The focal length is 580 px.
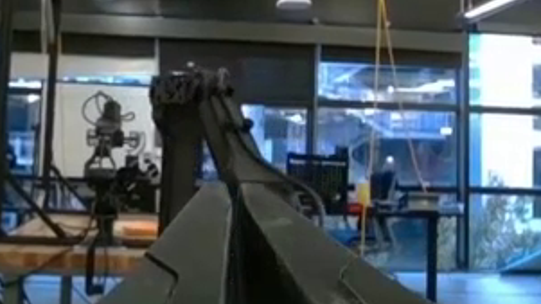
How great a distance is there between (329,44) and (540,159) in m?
1.947

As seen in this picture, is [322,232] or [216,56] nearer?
[322,232]

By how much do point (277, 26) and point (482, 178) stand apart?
2.057 meters

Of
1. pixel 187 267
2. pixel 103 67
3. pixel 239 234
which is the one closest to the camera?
pixel 187 267

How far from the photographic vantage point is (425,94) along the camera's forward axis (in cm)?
496.7

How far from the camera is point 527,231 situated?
508.0cm

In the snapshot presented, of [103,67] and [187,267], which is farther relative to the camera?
[103,67]

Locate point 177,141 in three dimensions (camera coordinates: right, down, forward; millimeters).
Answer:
(-118, -14, 726)

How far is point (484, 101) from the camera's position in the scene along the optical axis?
5.038 metres

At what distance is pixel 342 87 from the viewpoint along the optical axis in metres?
4.863

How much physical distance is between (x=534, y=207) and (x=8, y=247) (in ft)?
14.611

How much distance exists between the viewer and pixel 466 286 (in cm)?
466.6

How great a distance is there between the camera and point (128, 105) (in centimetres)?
213.6

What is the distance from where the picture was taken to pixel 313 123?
15.789ft

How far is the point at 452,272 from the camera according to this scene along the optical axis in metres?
4.973

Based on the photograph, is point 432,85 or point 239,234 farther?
point 432,85

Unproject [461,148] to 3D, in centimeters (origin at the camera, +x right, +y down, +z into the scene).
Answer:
(150.6, -3.9, 499.1)

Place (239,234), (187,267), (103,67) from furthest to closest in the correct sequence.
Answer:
(103,67), (239,234), (187,267)

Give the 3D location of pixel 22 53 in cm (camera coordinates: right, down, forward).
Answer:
(-167.4, -66.5, 374.9)

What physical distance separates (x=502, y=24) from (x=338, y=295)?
17.939 feet

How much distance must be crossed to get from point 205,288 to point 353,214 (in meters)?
4.160

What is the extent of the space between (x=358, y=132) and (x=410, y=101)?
50.1cm

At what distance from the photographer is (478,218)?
5.008m
